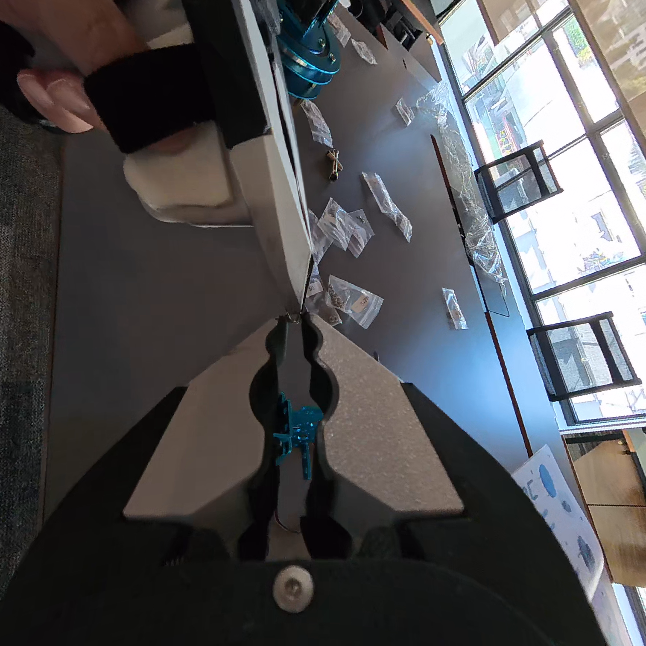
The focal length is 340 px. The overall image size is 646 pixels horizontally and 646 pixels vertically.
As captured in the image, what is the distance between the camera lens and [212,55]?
9.9 centimetres

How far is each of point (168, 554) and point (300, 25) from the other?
0.380 m

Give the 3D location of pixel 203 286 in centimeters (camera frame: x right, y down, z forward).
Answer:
(-8.7, -2.4, 24.3)

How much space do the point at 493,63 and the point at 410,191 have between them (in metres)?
4.614

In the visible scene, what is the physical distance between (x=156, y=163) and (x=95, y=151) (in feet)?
0.492

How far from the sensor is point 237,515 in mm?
65

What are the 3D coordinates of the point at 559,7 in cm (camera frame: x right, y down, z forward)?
(215.8, -289.3, 361.6)

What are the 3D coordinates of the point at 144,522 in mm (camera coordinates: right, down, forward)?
(-33, 37, 58)

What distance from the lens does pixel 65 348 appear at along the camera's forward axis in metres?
0.172

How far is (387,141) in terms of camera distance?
56.1 cm

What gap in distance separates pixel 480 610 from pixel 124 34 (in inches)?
6.27

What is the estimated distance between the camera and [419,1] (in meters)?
2.550

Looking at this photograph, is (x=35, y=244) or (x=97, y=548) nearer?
(x=97, y=548)

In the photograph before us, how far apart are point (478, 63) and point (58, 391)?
523.7 cm

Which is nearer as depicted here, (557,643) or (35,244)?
(557,643)

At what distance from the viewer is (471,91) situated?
13.513ft

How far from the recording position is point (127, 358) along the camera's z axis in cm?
19.1

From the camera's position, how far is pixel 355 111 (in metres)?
0.520

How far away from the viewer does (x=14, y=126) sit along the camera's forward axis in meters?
1.176

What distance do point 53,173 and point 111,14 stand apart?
1.496 meters
